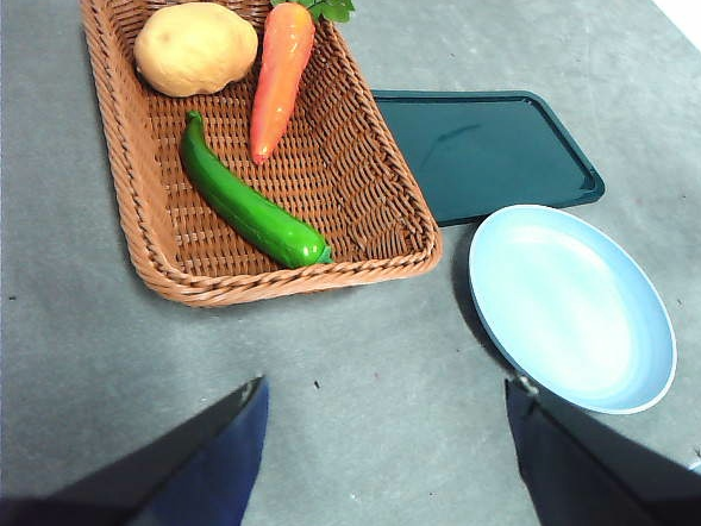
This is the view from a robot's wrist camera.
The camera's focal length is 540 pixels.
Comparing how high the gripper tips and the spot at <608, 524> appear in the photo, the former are higher.
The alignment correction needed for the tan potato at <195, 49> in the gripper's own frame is 14 cm left and 9 cm up.
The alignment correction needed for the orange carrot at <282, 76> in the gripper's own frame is 8 cm left and 7 cm up.
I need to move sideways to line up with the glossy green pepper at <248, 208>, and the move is 9 cm left.
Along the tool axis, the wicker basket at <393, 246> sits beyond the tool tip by 25 cm.
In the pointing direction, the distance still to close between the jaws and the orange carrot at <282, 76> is 33 cm.
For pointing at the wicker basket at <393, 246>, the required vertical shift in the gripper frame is down.
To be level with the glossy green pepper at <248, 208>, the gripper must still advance 23 cm.
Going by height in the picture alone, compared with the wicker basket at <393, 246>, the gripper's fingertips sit lower.
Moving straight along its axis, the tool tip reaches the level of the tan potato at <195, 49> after 31 cm.
